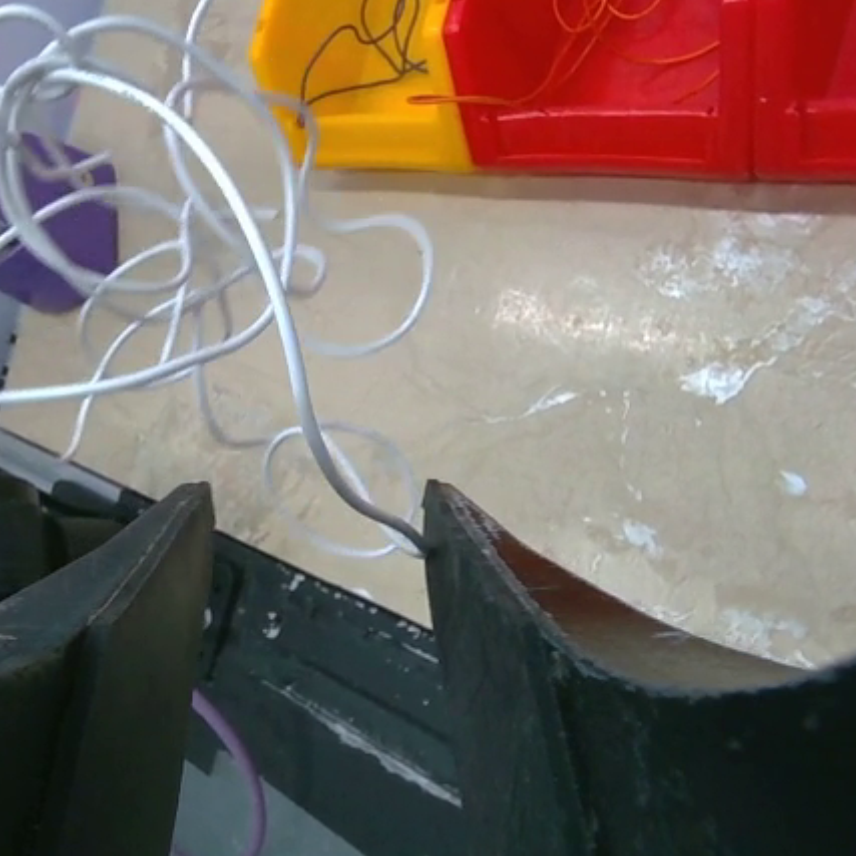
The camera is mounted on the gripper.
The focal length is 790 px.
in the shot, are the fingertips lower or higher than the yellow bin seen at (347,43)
lower
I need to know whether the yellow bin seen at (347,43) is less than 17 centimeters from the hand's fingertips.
no
